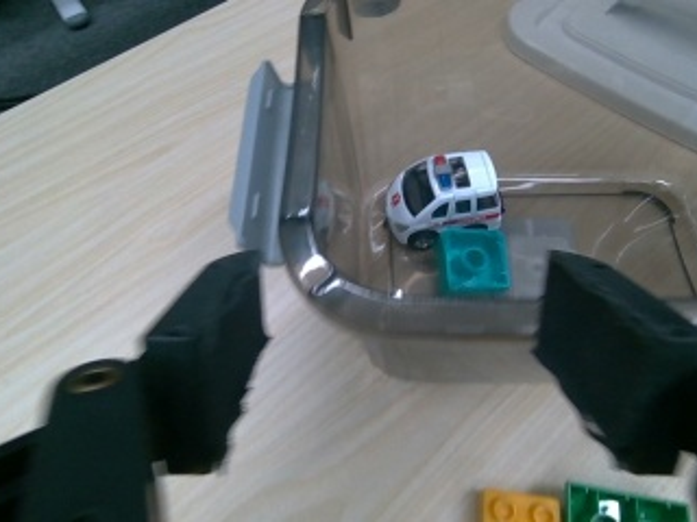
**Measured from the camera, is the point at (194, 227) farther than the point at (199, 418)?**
yes

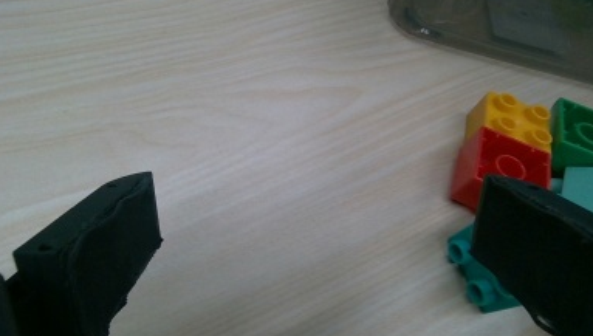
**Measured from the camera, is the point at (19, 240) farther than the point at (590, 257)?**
yes

